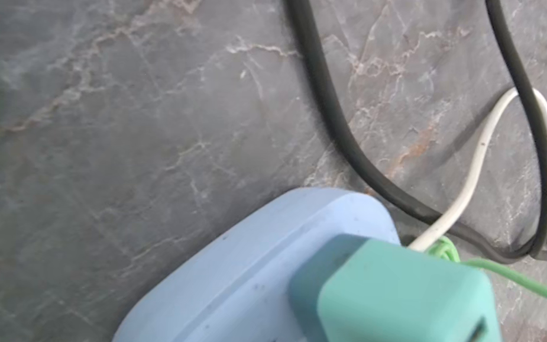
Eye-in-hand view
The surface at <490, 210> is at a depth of 23.6 centimeters.
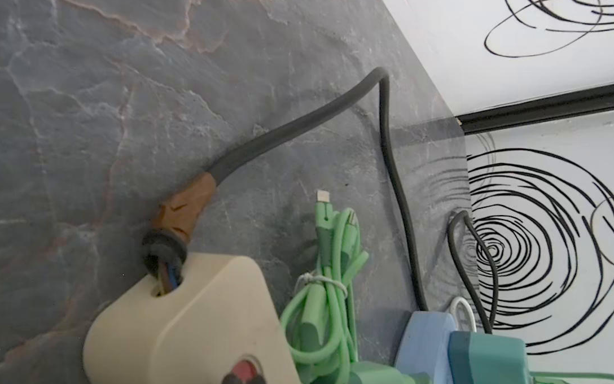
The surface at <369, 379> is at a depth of 17.8 centimeters.
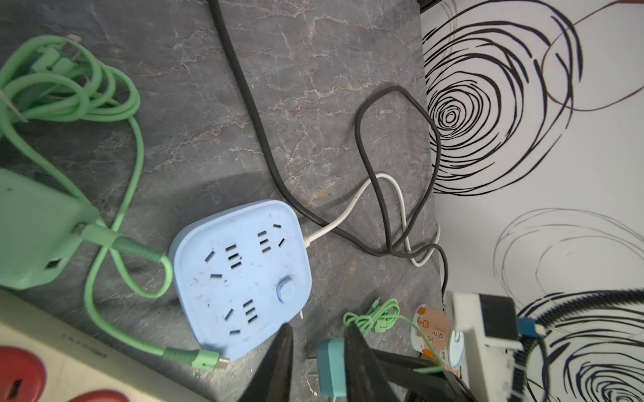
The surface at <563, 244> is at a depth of 36.6 centimeters.
